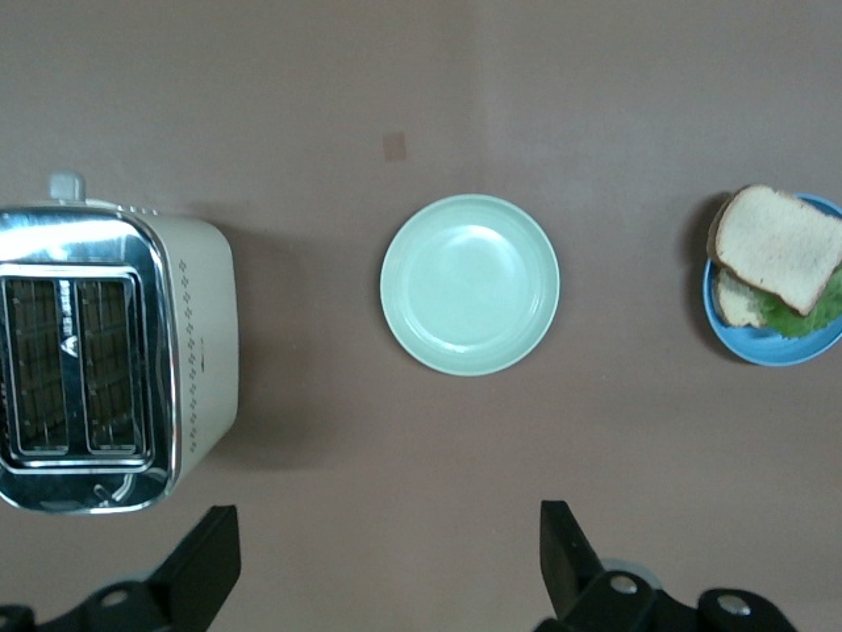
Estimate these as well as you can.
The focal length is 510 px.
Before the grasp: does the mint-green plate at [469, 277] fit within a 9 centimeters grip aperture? No.
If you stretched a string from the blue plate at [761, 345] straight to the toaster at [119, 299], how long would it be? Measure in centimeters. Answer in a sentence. Between the blue plate at [761, 345] and the toaster at [119, 299], the distance is 68.0 centimeters.
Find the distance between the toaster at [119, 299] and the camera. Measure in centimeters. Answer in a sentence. The z-distance from the camera to the toaster at [119, 299] is 40.8 centimeters.
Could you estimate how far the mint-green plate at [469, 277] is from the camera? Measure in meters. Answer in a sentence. The camera is separated from the mint-green plate at [469, 277] by 0.577 meters.
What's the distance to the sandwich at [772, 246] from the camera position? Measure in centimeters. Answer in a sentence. From the lens, the sandwich at [772, 246] is about 56.0 centimeters away.
